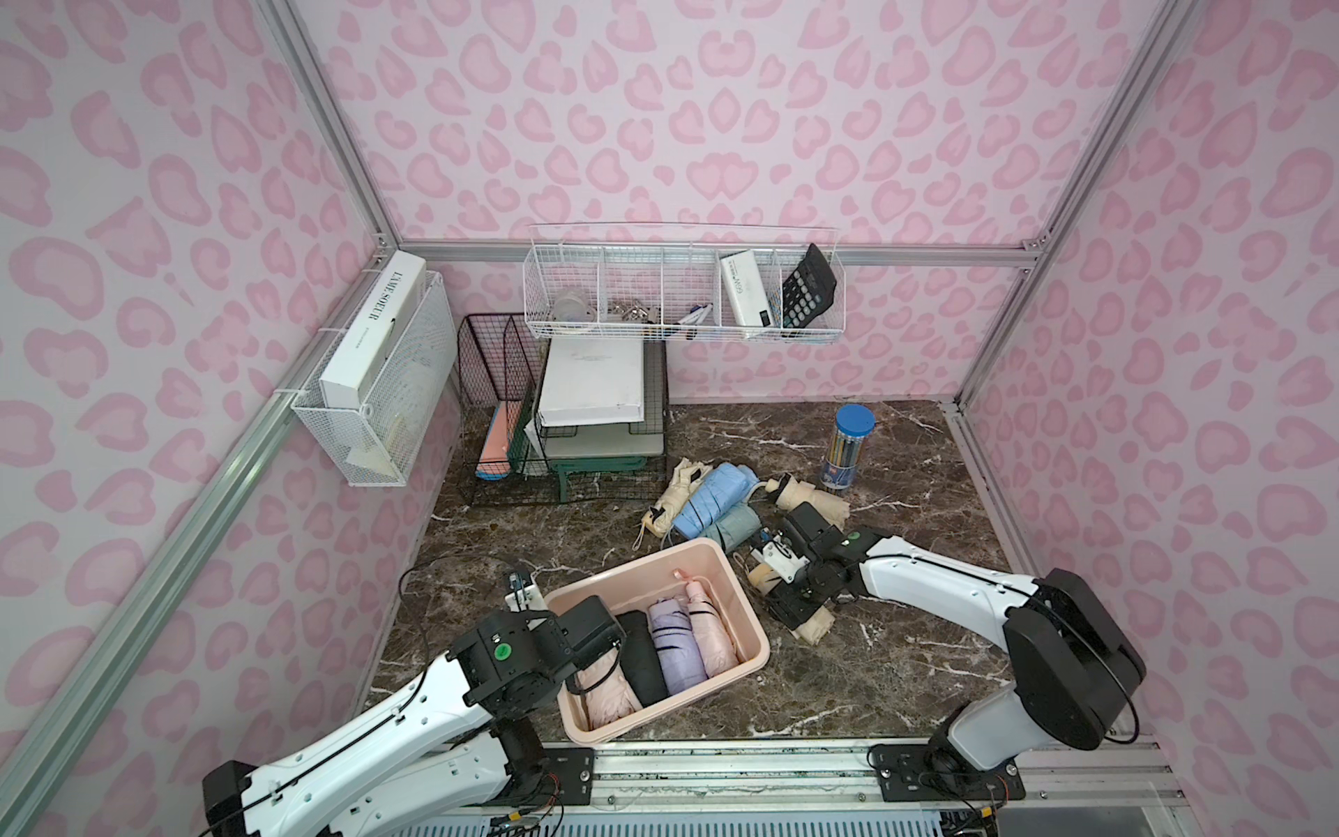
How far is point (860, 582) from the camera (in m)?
0.624
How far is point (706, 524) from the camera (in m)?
0.965
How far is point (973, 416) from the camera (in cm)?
125.8
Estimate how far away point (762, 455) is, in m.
1.133
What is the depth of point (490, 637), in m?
0.491
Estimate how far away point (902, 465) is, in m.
1.116
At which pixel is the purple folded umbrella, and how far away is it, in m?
(682, 665), 0.815 m
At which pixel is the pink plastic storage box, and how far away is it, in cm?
(707, 561), 83.9 cm
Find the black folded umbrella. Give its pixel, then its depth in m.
(644, 667), 0.814 m
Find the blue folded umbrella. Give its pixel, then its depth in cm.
(725, 485), 99.2 cm
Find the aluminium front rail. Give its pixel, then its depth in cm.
(814, 775), 76.1 cm
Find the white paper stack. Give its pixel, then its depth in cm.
(600, 381), 92.5 cm
